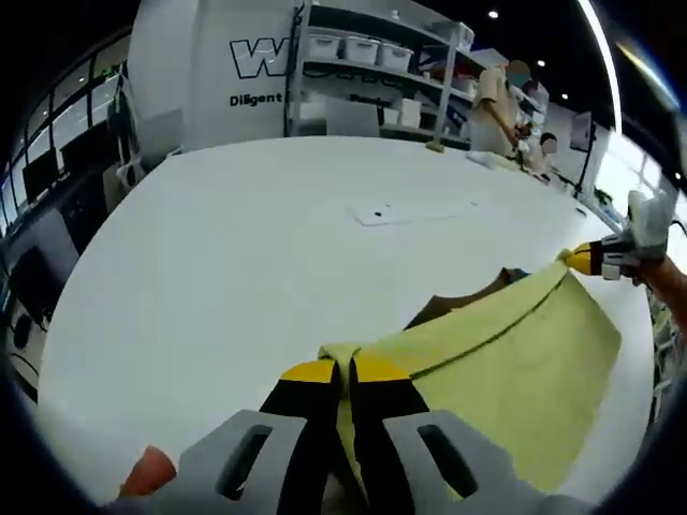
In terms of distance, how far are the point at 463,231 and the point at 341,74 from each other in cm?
247.5

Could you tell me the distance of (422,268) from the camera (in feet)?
0.72

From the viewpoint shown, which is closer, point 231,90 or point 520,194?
point 520,194

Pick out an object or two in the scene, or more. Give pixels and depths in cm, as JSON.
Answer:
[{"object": "white table", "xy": [247, 247], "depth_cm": 22.2}, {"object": "pale yellow garment", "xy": [505, 354], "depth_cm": 13.1}]

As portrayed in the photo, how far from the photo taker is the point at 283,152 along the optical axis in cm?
52.4

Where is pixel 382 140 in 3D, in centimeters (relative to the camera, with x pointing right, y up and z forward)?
(13.6, 46.6, 81.3)

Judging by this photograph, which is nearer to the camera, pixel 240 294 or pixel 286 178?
pixel 240 294

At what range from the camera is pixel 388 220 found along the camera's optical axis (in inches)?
11.40

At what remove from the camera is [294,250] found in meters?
0.23

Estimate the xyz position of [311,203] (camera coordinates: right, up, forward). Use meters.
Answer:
(-0.051, 0.075, 0.309)

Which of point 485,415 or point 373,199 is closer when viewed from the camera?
point 485,415

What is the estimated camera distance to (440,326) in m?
0.14

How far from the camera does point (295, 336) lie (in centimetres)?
15.1

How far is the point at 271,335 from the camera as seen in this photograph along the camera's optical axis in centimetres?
14.8

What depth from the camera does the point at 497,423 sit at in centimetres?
9.0

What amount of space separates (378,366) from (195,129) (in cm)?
250.0

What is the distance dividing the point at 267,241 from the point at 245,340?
0.387ft
